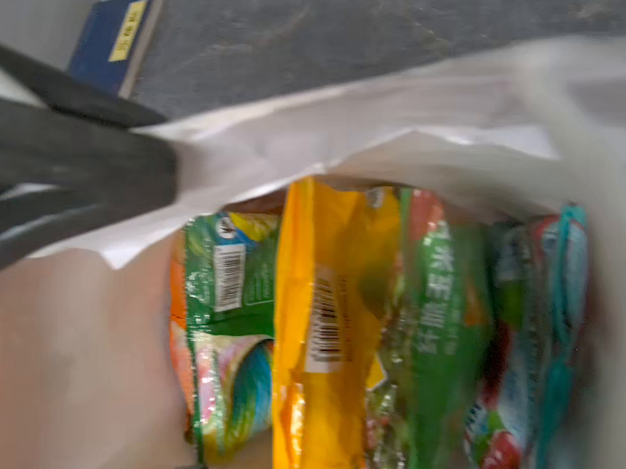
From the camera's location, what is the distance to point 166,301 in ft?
0.634

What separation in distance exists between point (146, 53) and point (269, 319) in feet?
1.517

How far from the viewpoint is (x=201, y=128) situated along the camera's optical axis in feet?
0.246

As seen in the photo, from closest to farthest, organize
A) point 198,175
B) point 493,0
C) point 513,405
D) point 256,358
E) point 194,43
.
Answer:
1. point 198,175
2. point 513,405
3. point 256,358
4. point 493,0
5. point 194,43

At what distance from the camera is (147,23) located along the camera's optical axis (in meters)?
0.513

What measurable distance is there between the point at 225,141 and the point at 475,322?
0.433 ft

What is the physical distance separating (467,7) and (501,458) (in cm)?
38.8

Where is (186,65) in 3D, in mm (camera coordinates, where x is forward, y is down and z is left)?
(485, -198, 162)

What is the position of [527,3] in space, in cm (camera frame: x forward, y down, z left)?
(40.7, -19.3, -18.7)

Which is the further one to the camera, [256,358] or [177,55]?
[177,55]

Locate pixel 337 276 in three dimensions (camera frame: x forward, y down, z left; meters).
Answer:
(0.183, 0.019, -0.010)

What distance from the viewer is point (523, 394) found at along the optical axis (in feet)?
0.561

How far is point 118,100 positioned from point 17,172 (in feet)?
0.073

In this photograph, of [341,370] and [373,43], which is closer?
[341,370]

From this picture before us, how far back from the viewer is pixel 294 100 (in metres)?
0.075

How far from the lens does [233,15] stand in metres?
0.494

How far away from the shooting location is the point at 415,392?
153mm

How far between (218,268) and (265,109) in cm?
12.1

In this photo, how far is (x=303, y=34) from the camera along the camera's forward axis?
0.457 m

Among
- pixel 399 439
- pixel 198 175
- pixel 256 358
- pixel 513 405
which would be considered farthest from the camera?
pixel 256 358

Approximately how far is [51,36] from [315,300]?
2.192 feet

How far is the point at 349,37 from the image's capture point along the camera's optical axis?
44.1 centimetres
